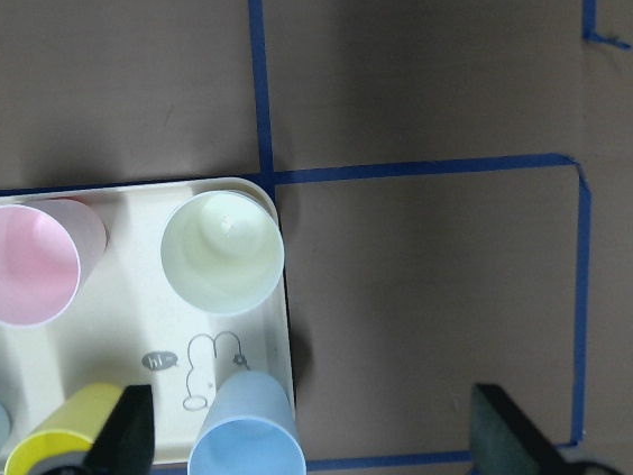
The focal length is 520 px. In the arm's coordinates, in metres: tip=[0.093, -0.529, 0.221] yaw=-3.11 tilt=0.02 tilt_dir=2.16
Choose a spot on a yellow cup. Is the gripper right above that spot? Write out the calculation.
Yellow cup: at (70, 430)
Going straight down, the gripper lands at: (292, 242)
Offset right in the image: about -0.147 m
Offset up in the image: about -0.102 m
Image right, in the arm's axes = (cos(yaw), sin(yaw)) = (cos(-3.11), sin(-3.11)) = (-1.000, -0.032)
Image up, in the arm's axes = (-sin(yaw), cos(yaw)) = (0.032, -1.000)
Move = offset right * image right + offset up * image up = -0.147 * (-1.000, -0.032) + (-0.102) * (0.032, -1.000) = (0.144, 0.107) m
Goal = tip + move = (0.093, -0.529) + (0.144, 0.107) = (0.237, -0.422) m
Length of the move = sqrt(0.144^2 + 0.107^2) = 0.179 m
Lined up (within 0.02 m)? 0.179 >= 0.02, so no
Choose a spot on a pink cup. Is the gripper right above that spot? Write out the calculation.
Pink cup: at (25, 256)
Going straight down, the gripper lands at: (292, 242)
Offset right in the image: about -0.192 m
Offset up in the image: about 0.001 m
Image right, in the arm's axes = (cos(yaw), sin(yaw)) = (cos(-3.11), sin(-3.11)) = (-1.000, -0.032)
Image up, in the arm's axes = (-sin(yaw), cos(yaw)) = (0.032, -1.000)
Move = offset right * image right + offset up * image up = -0.192 * (-1.000, -0.032) + 0.001 * (0.032, -1.000) = (0.192, 0.005) m
Goal = tip + move = (0.093, -0.529) + (0.192, 0.005) = (0.285, -0.524) m
Length of the move = sqrt(0.192^2 + 0.005^2) = 0.192 m
Lined up (within 0.02 m)? 0.192 >= 0.02, so no
